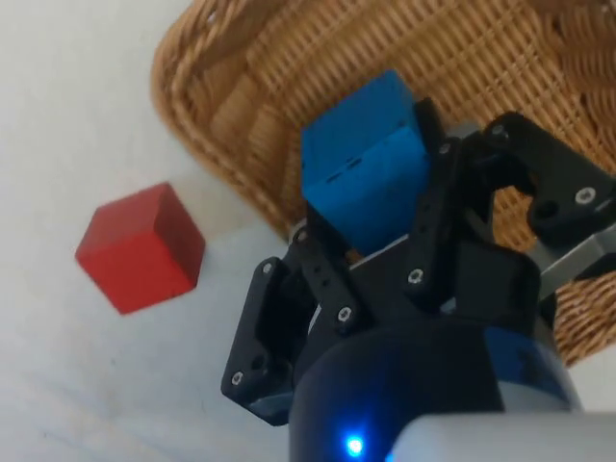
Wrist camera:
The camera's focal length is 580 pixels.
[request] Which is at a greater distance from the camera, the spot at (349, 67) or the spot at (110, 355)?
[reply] spot at (110, 355)
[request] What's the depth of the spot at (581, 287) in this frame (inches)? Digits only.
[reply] 14.5
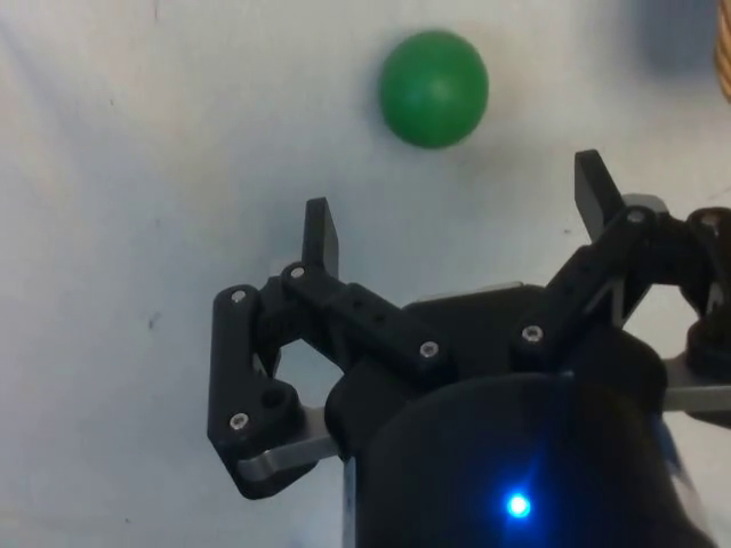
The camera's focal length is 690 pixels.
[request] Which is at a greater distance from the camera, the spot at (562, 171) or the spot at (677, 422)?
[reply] spot at (677, 422)
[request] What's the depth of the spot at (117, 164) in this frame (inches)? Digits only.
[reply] 12.6
